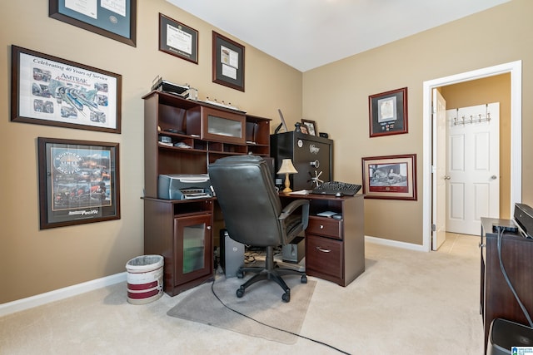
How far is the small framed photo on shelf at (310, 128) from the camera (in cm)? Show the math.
Endpoints: (305, 119), (317, 136)
Real size ≈ 34.9 cm
Size in the image = sqrt((317 - 305)^2 + (136 - 119)^2) = 21 px
Focal length ≈ 240 px
Depth = focal length * real size / size in the image = 240 * 34.9 / 21 = 398.9 cm
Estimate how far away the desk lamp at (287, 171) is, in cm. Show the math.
Endpoints: (291, 161), (282, 192)
Real size ≈ 37.8 cm
Size in the image = sqrt((291 - 282)^2 + (192 - 161)^2) = 32 px
Depth = focal length * real size / size in the image = 240 * 37.8 / 32 = 283.5 cm
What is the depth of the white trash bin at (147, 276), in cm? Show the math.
Endpoints: (144, 255), (144, 303)
Real size ≈ 37.4 cm
Size in the image = 303 - 255 = 48 px
Depth = focal length * real size / size in the image = 240 * 37.4 / 48 = 187.0 cm
